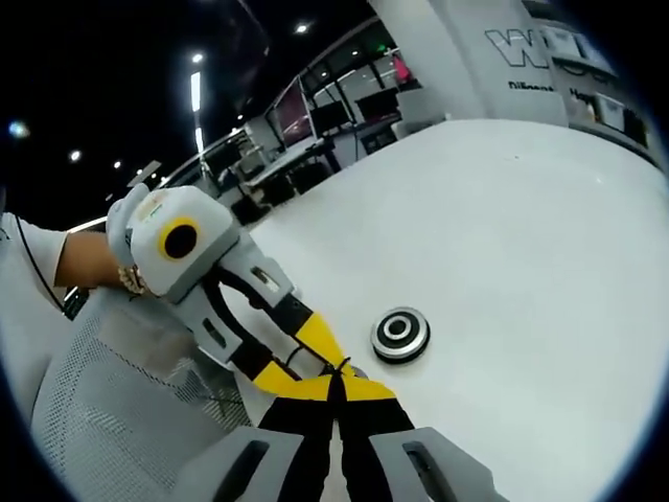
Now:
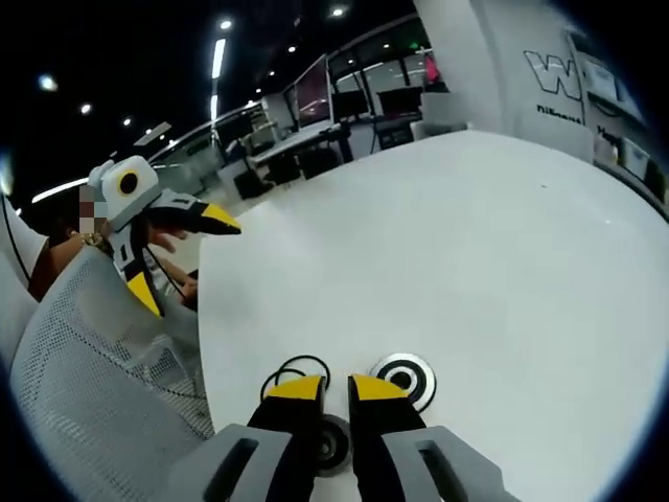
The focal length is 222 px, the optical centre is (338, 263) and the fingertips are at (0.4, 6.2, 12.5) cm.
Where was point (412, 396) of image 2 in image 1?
[406, 339]
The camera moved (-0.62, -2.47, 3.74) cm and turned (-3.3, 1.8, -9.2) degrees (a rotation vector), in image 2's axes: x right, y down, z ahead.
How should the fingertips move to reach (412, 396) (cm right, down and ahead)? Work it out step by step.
In image 1: (406, 339)
Lens distortion: too large to triangulate
Depth by eye ≈ 10.2 cm
Right of the camera ≈ 4.1 cm
Down from the camera ≈ 7.4 cm
Offset = (right, down, depth) - fingertips = (4.1, 7.4, 10.2) - (0.4, 6.2, 12.5) = (3.7, 1.2, -2.3) cm
Between the fingers? maybe
